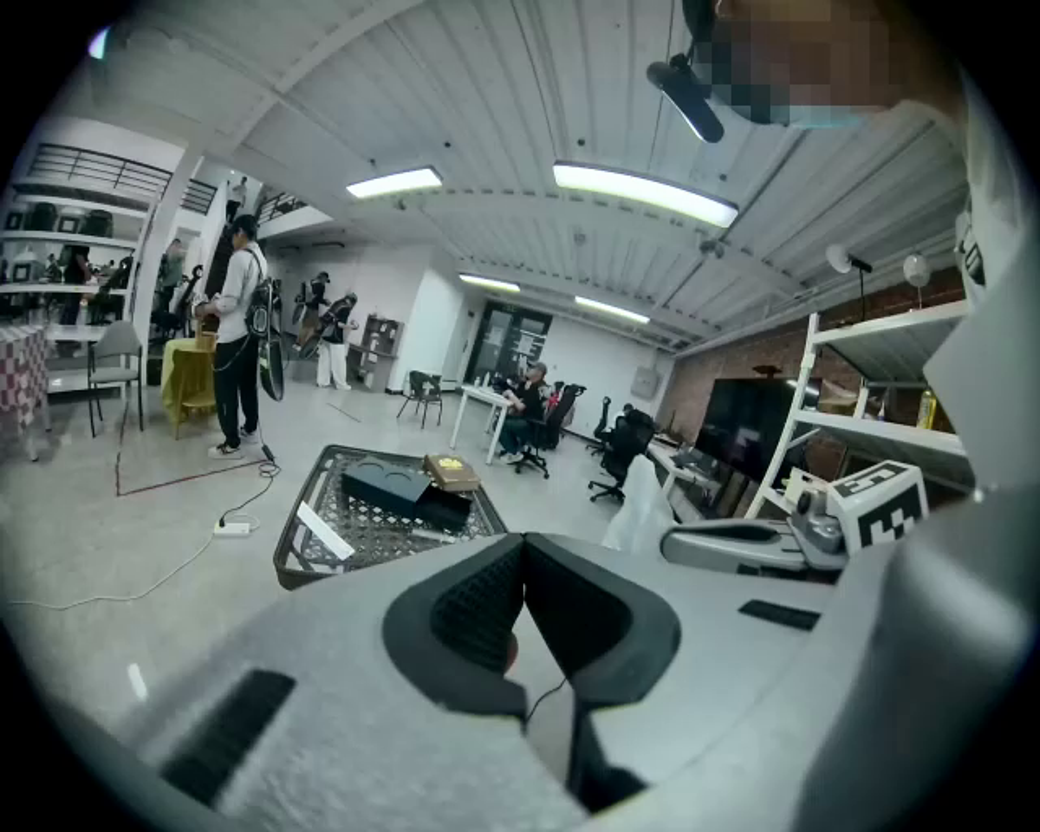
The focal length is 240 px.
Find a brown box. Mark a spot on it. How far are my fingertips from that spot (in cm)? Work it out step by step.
Where the fingertips would meet: at (536, 527), depth ≈ 11.0 cm
Brown box: at (449, 472), depth ≈ 89.3 cm
Forward = object depth - fingertip depth = 89.3 - 11.0 = 78.3 cm
Right of the fingertips ≈ -27.4 cm
Down from the fingertips ≈ 16.3 cm
Total distance = sqrt(forward^2 + right^2 + down^2) = sqrt(78.3^2 + (-27.4)^2 + 16.3^2) = 84.5 cm
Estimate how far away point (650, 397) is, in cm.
457.1
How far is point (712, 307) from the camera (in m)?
2.85
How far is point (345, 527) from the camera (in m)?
0.53
